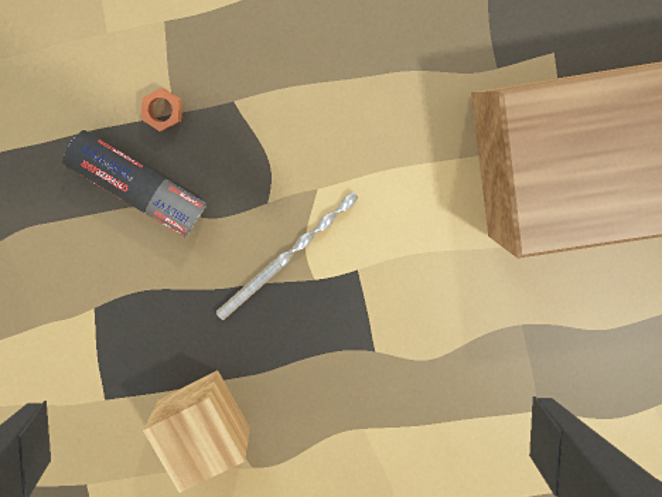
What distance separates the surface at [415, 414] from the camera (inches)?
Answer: It's about 11.1 inches away.
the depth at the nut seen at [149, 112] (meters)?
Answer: It's 0.251 meters away.
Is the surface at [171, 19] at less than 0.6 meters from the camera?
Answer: yes
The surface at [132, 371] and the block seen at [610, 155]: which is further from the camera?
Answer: Probably the surface at [132, 371].
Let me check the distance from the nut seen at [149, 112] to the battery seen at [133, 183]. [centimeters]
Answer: They're about 2.6 centimeters apart.
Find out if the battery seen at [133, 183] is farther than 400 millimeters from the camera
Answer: no
